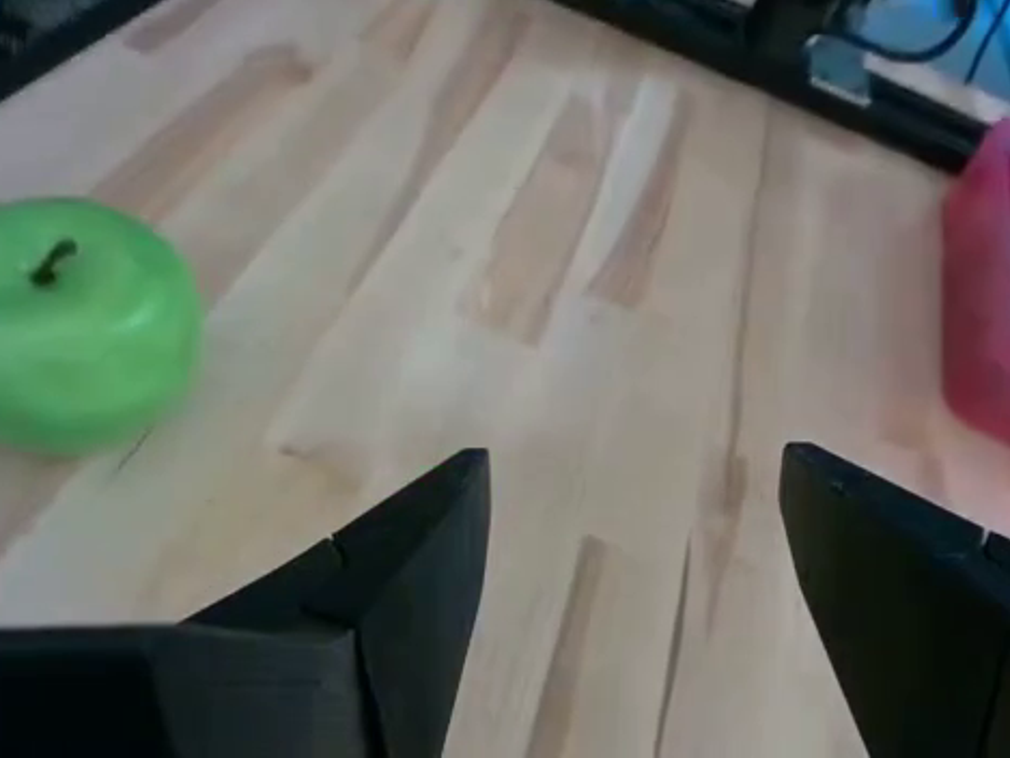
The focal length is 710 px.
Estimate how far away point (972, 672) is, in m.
0.06
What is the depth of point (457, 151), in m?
0.40
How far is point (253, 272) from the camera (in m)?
0.31
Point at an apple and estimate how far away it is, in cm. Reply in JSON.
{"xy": [50, 298], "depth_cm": 20.2}
